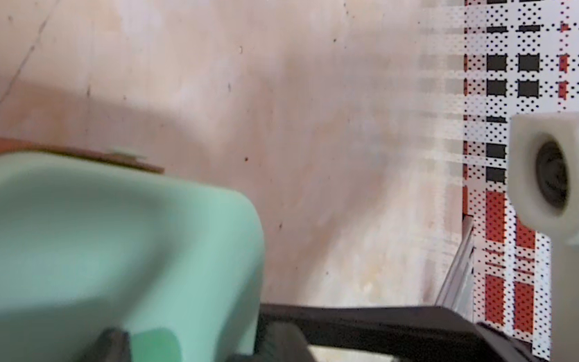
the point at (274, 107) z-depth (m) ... 0.198
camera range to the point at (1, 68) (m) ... 0.088
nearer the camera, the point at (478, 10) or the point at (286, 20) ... point at (286, 20)
